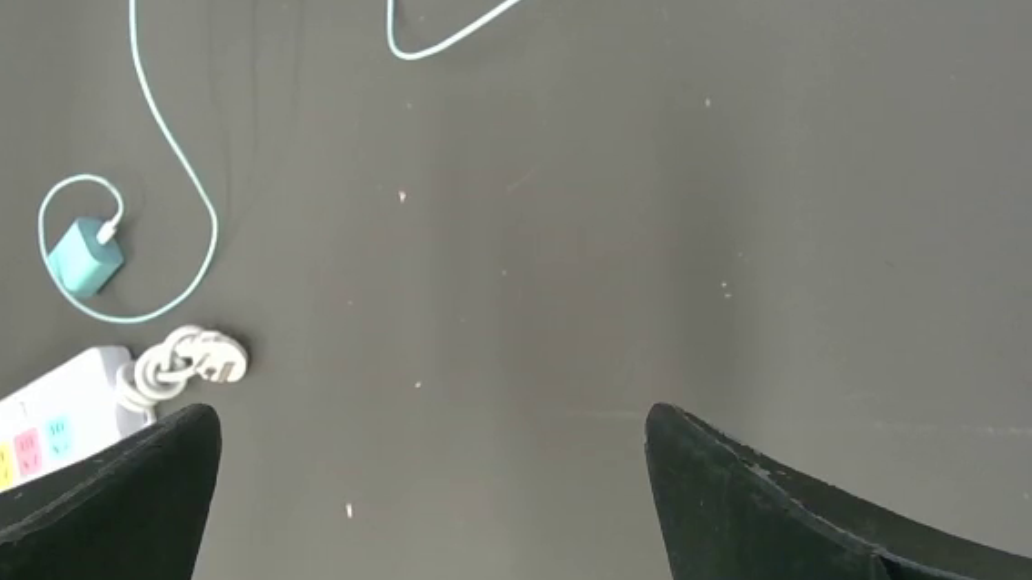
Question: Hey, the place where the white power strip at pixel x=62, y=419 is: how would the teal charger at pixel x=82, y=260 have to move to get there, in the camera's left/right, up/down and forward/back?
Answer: 17 mm to the left; 114 mm down; 4 mm forward

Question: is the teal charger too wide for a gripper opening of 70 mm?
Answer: no

